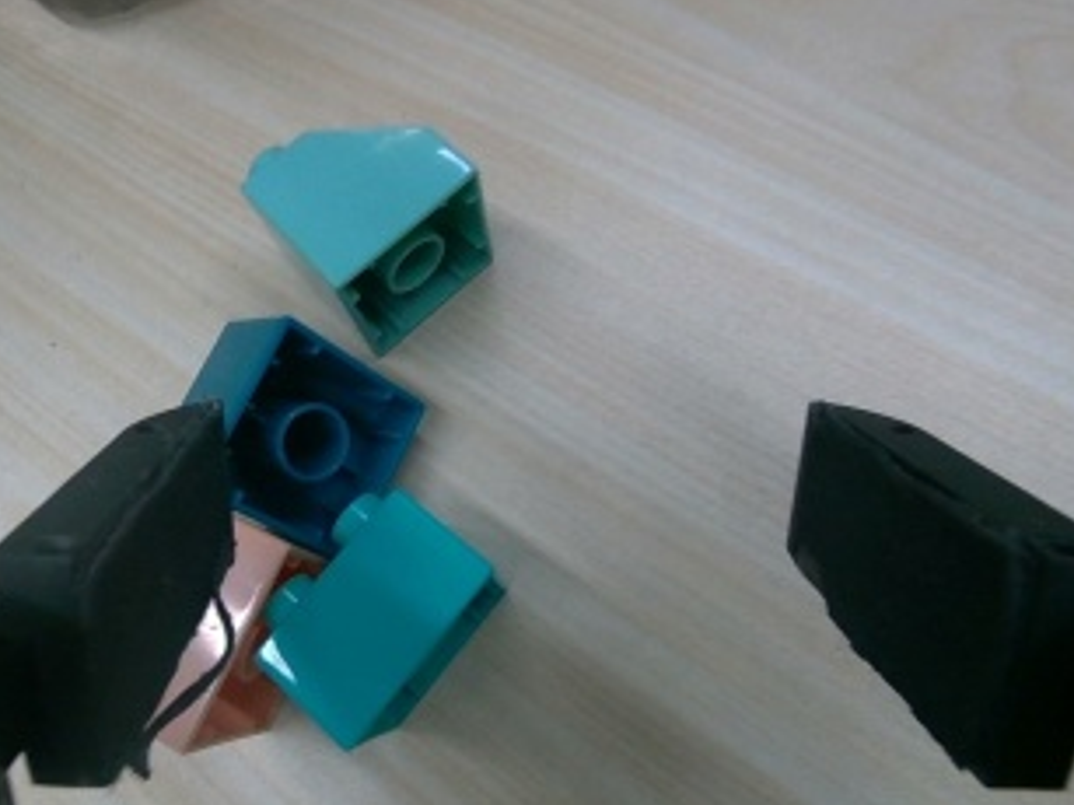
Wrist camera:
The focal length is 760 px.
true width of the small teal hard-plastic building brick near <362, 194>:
3.1 centimetres.
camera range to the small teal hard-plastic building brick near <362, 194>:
12.9 centimetres.
